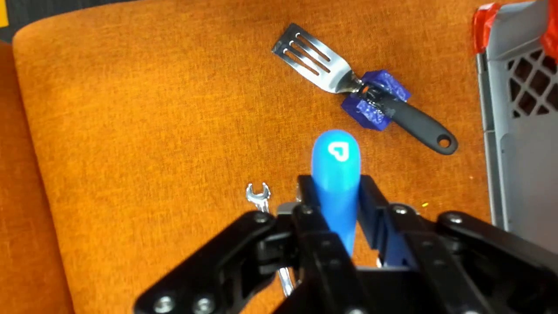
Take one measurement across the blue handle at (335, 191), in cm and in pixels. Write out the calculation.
Actual span: about 2.0 cm
Opposite edges: (316, 190), (358, 193)
Span in the image = sqrt((358 - 316)^2 + (193 - 190)^2) = 42 px
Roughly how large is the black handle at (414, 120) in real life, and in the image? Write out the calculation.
Actual span: about 8.9 cm
Opposite edges: (383, 98), (455, 150)
Span in the image = sqrt((455 - 383)^2 + (150 - 98)^2) = 89 px
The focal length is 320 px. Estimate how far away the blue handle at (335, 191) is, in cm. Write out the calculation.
Depth = focal length * actual span / span in the image = 320 * 2.0 / 42 = 15.2 cm
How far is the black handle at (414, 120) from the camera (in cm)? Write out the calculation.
Depth = focal length * actual span / span in the image = 320 * 8.9 / 89 = 32.0 cm
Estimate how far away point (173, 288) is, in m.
0.09
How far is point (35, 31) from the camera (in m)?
0.40
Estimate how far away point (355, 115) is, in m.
0.36
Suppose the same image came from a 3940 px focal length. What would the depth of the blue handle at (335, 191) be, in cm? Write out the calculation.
Depth = focal length * actual span / span in the image = 3940 * 2.0 / 42 = 187.6 cm
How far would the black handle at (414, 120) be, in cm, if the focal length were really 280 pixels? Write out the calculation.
Depth = focal length * actual span / span in the image = 280 * 8.9 / 89 = 28.0 cm
